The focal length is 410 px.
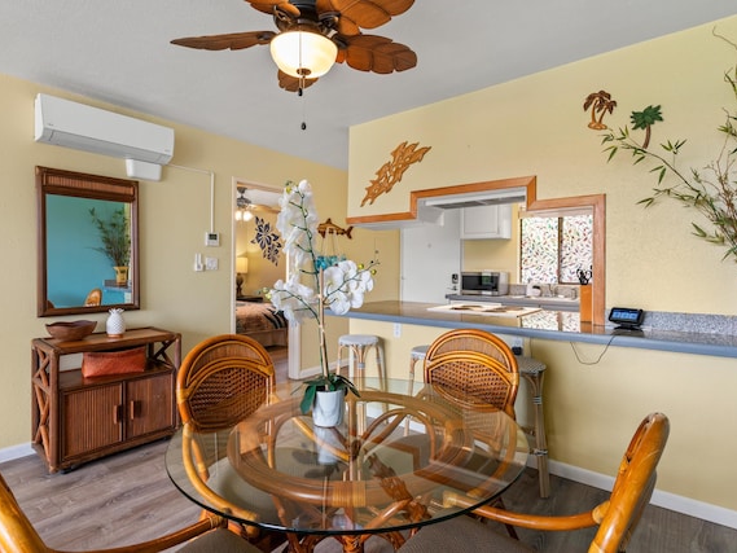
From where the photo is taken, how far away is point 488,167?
281 cm

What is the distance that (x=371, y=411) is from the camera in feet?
5.57

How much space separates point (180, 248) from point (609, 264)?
3.13 m

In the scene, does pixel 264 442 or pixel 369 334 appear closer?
pixel 264 442

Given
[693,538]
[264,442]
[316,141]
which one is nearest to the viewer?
[264,442]

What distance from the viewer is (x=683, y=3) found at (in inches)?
76.0

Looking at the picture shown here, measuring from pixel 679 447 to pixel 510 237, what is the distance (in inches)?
133

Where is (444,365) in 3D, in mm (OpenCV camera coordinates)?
(379, 444, 2054)

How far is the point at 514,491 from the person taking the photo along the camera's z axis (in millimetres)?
2262

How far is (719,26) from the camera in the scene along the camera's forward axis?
2080 millimetres

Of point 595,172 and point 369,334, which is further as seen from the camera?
point 369,334

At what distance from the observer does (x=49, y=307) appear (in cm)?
271

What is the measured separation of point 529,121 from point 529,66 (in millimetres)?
314

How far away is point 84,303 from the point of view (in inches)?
113

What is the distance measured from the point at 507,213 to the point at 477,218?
354mm

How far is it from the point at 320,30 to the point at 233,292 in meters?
2.72

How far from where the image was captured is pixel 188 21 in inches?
78.2

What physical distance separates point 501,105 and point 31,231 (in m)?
3.20

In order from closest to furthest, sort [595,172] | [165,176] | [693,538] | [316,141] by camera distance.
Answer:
[693,538], [595,172], [165,176], [316,141]

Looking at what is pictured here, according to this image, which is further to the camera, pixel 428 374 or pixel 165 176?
pixel 165 176

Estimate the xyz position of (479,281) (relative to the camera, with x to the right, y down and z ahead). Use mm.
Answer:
(1374, 64, 5115)

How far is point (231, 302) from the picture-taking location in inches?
149

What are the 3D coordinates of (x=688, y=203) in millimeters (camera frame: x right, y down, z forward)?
(1657, -376, 2164)
